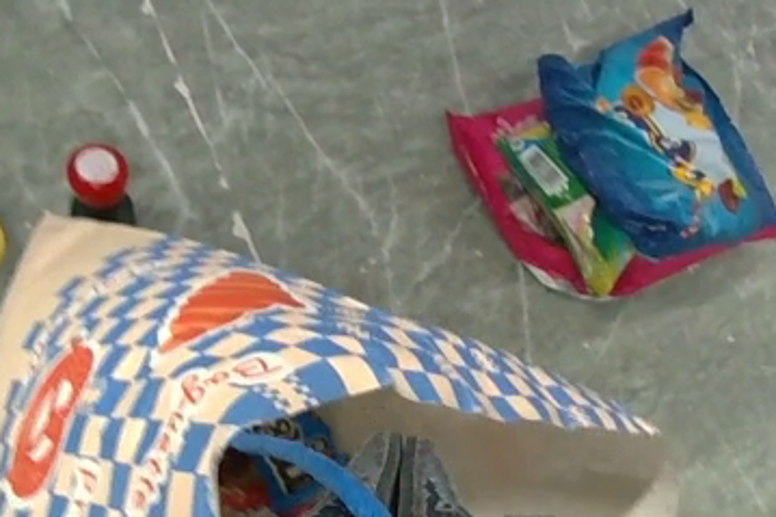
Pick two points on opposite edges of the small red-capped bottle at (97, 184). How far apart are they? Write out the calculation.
Physical size ≈ 3.2 cm
Edge pixels: (70, 186), (126, 182)
Size in pixels = √((126 - 70)² + (186 - 182)²) = 56 px
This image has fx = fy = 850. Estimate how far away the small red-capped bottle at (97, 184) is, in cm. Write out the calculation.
Depth = focal length × physical size / size in pixels = 850 × 3.2 / 56 = 48.6 cm
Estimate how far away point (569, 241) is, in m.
0.614
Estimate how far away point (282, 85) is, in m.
0.647
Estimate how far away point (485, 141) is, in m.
0.631
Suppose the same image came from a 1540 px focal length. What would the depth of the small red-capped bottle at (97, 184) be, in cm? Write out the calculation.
Depth = focal length × physical size / size in pixels = 1540 × 3.2 / 56 = 88.0 cm
